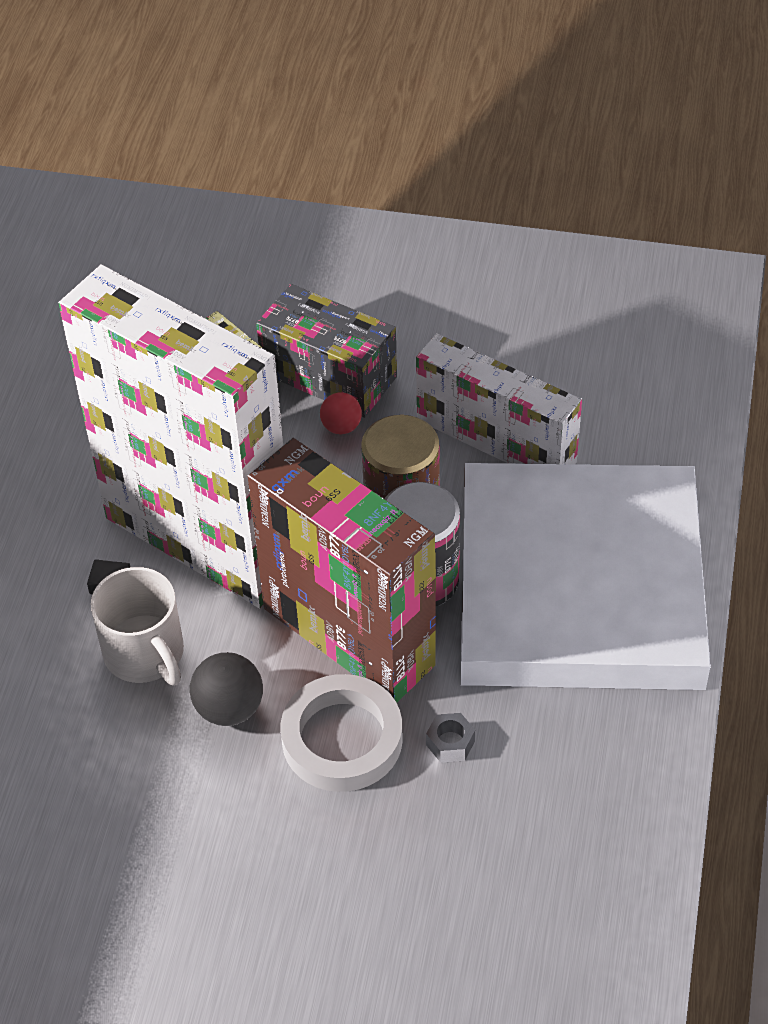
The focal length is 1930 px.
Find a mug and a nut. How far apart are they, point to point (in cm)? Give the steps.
Mug: pixel (138, 612), depth ≈ 184.2 cm
Nut: pixel (454, 726), depth ≈ 175.5 cm
Offset in the image plane ≈ 31.4 cm
Depth offset = 184.2 - 175.5 = 8.7 cm
Distance = √(offset in the image plane² + depth offset²) = √(31.4² + 8.7²) = 32.6 cm
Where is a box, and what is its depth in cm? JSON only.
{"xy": [174, 423], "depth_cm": 170.7}
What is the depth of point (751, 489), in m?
2.950
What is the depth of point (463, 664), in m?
1.766
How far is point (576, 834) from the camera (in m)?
1.695
